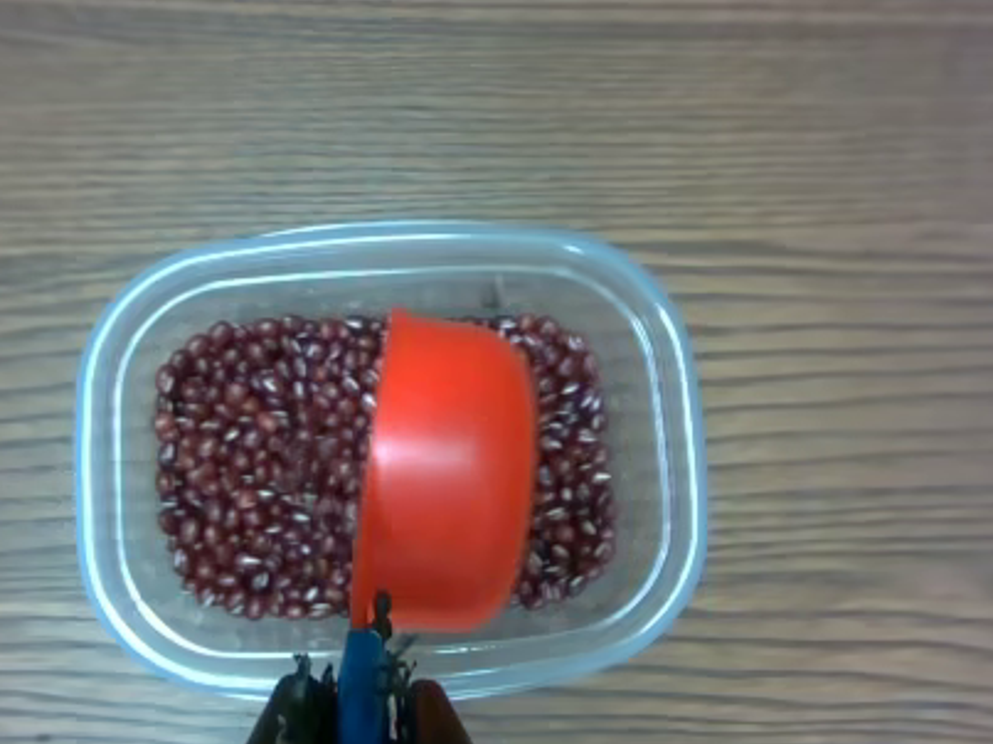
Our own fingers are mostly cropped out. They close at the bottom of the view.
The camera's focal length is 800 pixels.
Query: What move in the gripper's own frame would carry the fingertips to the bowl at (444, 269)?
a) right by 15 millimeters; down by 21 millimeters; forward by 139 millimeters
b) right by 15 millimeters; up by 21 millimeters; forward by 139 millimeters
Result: b)
